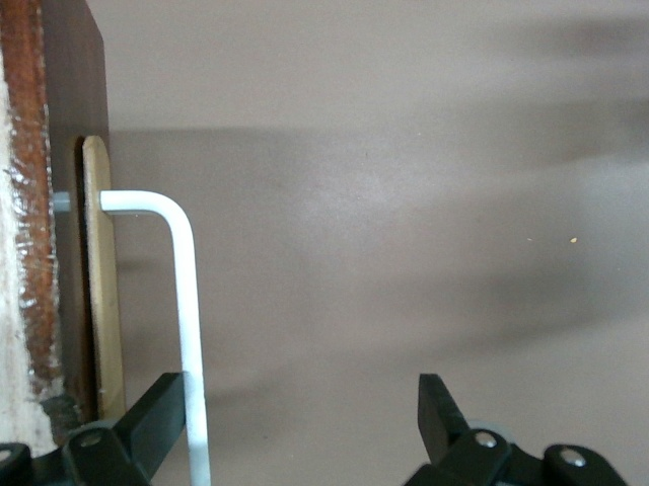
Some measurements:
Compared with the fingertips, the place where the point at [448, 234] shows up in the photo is higher.
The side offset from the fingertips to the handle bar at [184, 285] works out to 4.1 cm left.
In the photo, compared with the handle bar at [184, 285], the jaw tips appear lower.
